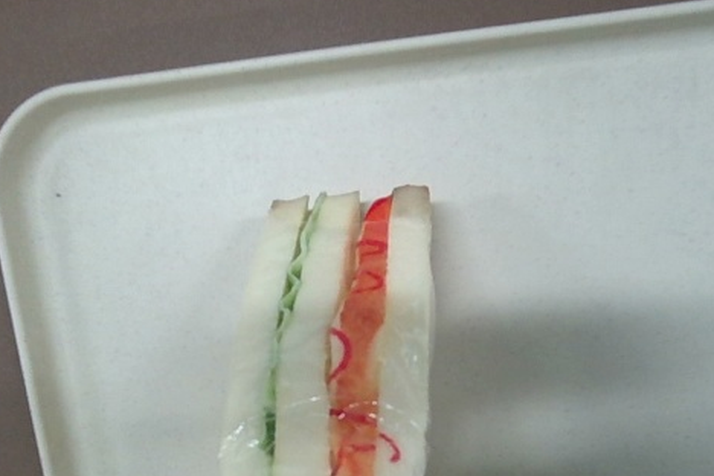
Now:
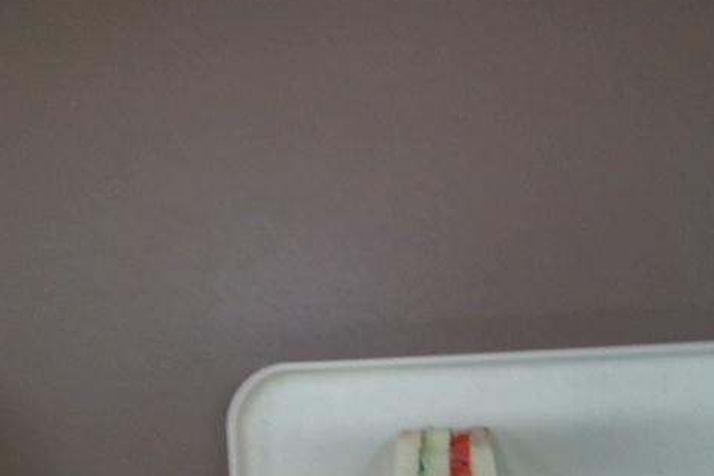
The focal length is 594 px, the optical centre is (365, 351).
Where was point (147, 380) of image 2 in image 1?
out of view
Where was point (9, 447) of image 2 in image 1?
out of view
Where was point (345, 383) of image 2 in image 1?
[175, 121]
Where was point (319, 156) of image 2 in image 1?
out of view
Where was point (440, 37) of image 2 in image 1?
out of view
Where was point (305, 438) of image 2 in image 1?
[122, 217]
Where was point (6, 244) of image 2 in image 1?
out of view
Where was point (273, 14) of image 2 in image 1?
out of view
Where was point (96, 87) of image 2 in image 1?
out of view
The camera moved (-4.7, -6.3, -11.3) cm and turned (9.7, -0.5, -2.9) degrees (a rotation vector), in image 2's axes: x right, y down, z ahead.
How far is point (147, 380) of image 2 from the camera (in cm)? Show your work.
In image 1: out of view, so can't triangulate
Depth ~ 32.9 cm
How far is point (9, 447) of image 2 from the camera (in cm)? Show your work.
In image 1: out of view, so can't triangulate
Depth ~ 33.3 cm
